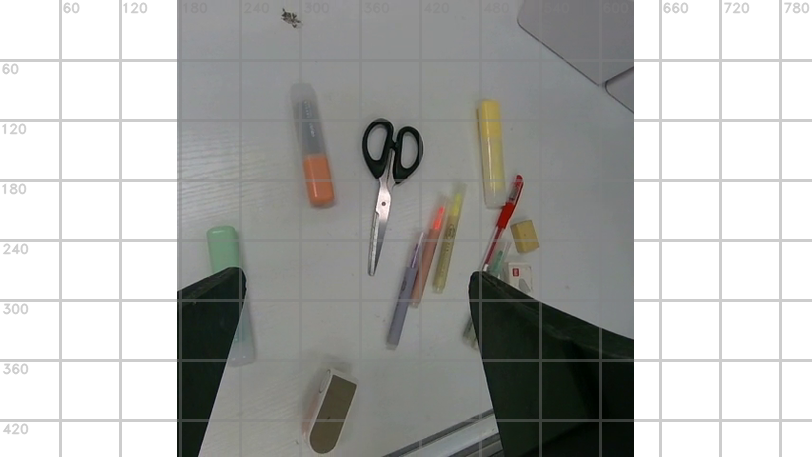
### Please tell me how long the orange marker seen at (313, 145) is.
About 4.9in.

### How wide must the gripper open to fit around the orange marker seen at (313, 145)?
About 0.9in.

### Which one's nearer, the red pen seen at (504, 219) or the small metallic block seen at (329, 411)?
the small metallic block

